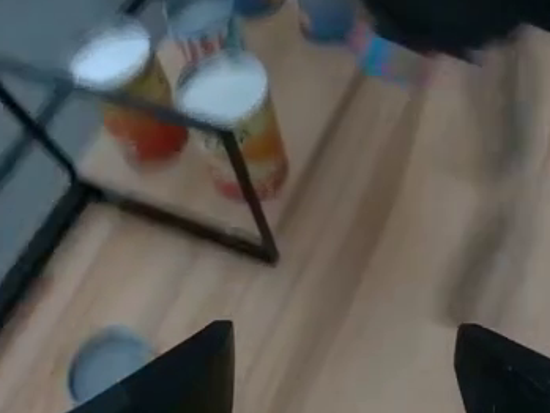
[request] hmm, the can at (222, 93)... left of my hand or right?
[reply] left
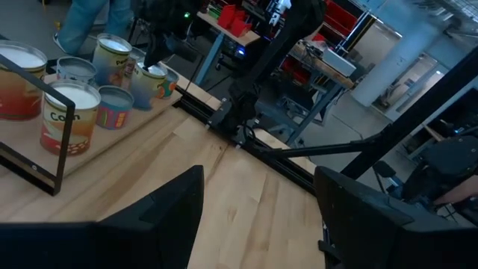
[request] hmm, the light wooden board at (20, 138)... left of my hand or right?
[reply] left
